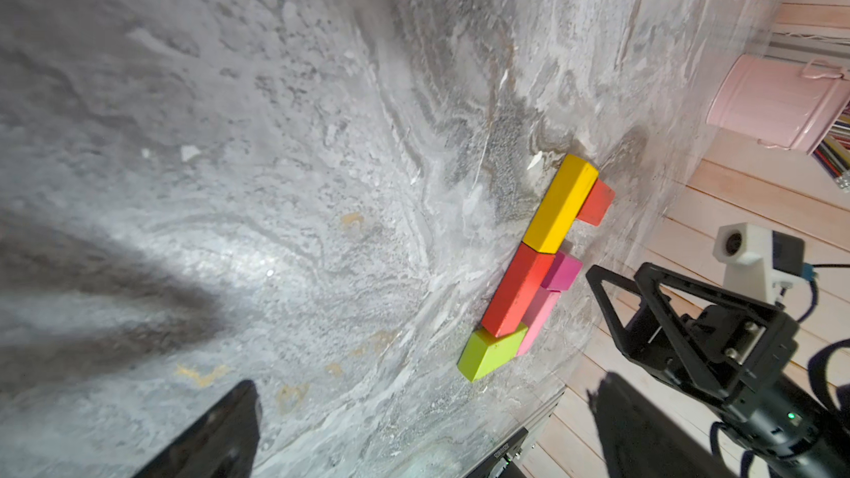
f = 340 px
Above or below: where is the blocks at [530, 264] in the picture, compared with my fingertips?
above
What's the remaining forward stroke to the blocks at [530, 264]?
11.3 cm
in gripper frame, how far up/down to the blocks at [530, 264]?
down 4.6 cm
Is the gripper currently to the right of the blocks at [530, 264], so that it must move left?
nope
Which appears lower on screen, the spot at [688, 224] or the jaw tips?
the jaw tips
